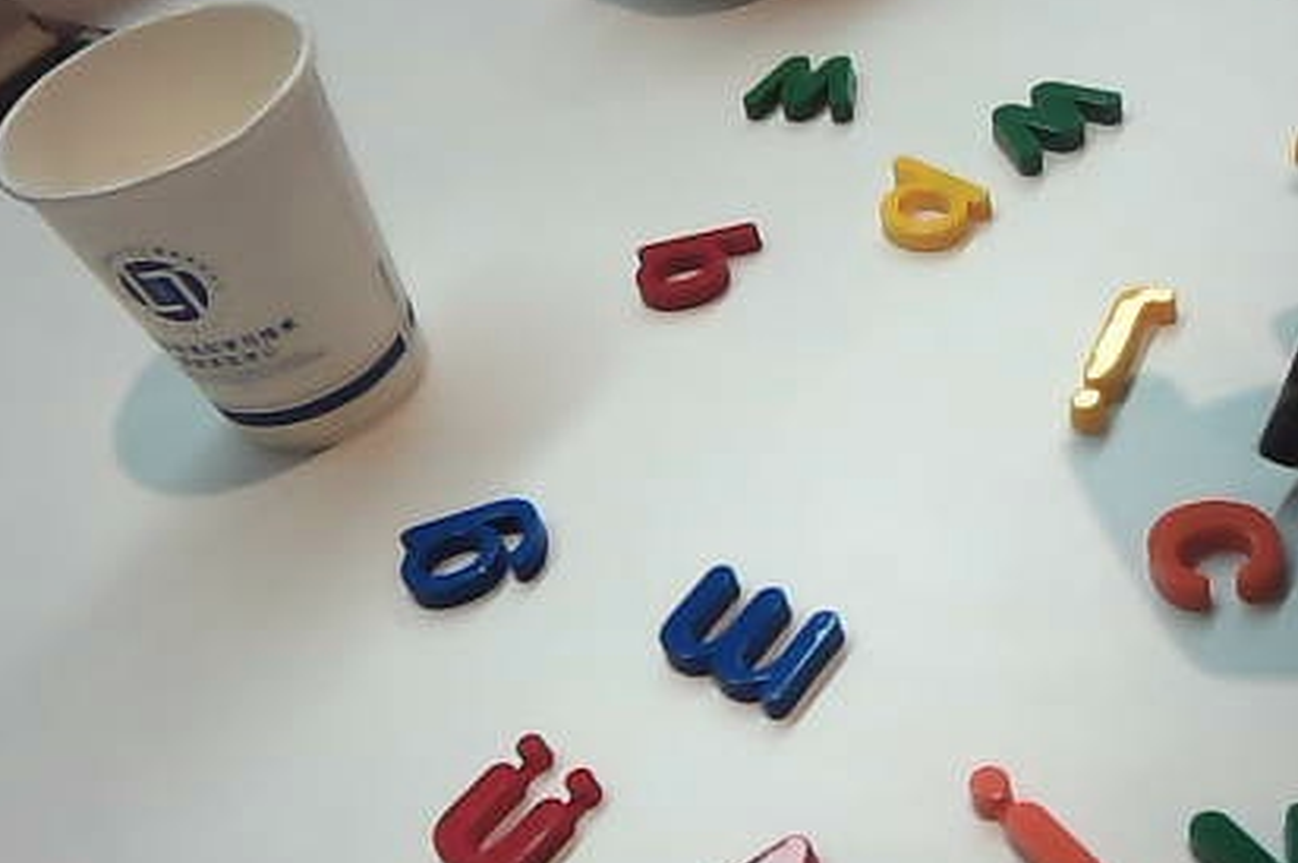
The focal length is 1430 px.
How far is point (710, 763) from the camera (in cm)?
26.6
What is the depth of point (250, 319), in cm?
31.8
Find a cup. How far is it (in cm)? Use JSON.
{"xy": [288, 332], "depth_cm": 32.4}
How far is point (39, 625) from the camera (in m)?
0.335
